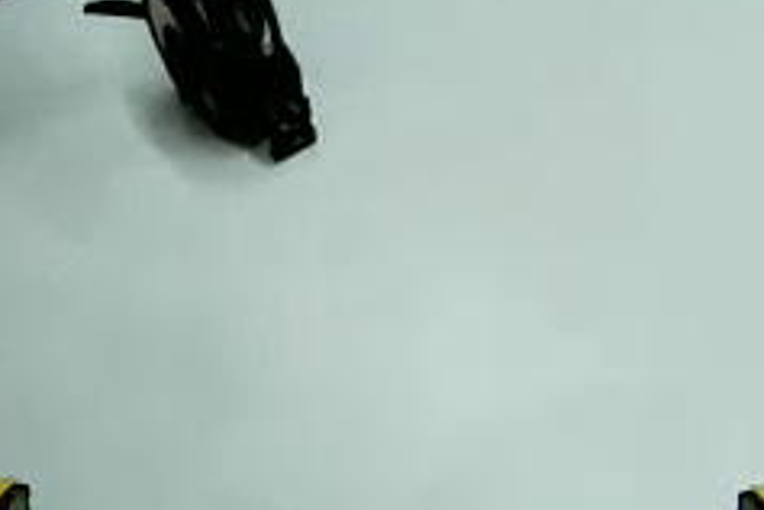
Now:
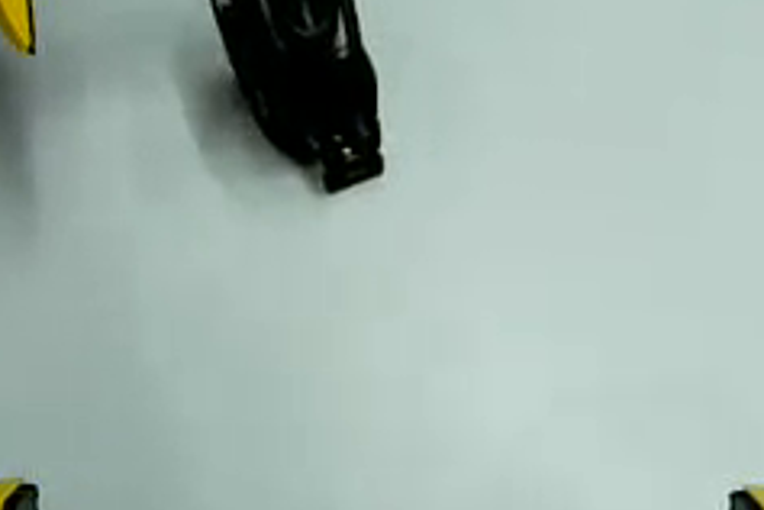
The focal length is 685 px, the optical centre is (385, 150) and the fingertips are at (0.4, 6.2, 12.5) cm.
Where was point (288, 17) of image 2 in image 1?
[225, 21]
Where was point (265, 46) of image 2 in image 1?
[206, 49]
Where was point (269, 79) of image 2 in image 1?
[210, 77]
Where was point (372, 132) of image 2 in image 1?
[302, 108]
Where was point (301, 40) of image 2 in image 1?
[237, 37]
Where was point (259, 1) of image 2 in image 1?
[199, 13]
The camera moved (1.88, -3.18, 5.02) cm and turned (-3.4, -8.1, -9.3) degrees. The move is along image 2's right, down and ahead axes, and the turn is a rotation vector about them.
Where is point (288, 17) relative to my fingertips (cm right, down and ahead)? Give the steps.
Match in image 1: (225, 21)
Lens distortion: small
With the camera's turn undone = (225, 21) rotated by (3.4, 8.1, 9.3) degrees = (348, -35)
Parallax in x = 348 − 288 = 60 px
Pixels from centre = 348 − 385 = -37 px
Depth = (focal length × move right − pixels from centre × move ahead) ÷ parallax = (685 × 1.88 − (-37) × 5.02) ÷ 60 = (1287.8 − (-185.74)) ÷ 60 = 1473.54 ÷ 60 = 24.6 cm
Right of the camera = (x − centre x) × depth ÷ focal length = (288 − 385) × 24.6 ÷ 685 = -3.5 cm
Down from the camera = (y − centre y) × depth ÷ focal length = (17 − 150) × 24.6 ÷ 685 = -4.8 cm
Offset = (right, down, depth) − fingertips = (-3.5, -4.8, 24.6) − (0.4, 6.2, 12.5) = (-3.9, -11.0, 12.1) cm
If I closed now, would that point be between the fingertips? no
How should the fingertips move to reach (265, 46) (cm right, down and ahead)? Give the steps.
Match in image 1: (206, 49)
Lens distortion: small
With the camera's turn undone = (206, 49) rotated by (3.4, 8.1, 9.3) degrees = (326, -9)
Parallax in x = 326 − 265 = 61 px
Pixels from centre = 326 − 385 = -59 px
Depth = (focal length × move right − pixels from centre × move ahead) ÷ parallax = (685 × 1.88 − (-59) × 5.02) ÷ 61 = (1287.8 − (-296.18)) ÷ 61 = 1583.98 ÷ 61 = 26.0 cm
Right of the camera = (x − centre x) × depth ÷ focal length = (265 − 385) × 26.0 ÷ 685 = -4.6 cm
Down from the camera = (y − centre y) × depth ÷ focal length = (46 − 150) × 26.0 ÷ 685 = -3.9 cm
Offset = (right, down, depth) − fingertips = (-4.6, -3.9, 26.0) − (0.4, 6.2, 12.5) = (-5.0, -10.1, 13.5) cm
If I closed now, would that point be between the fingertips? no
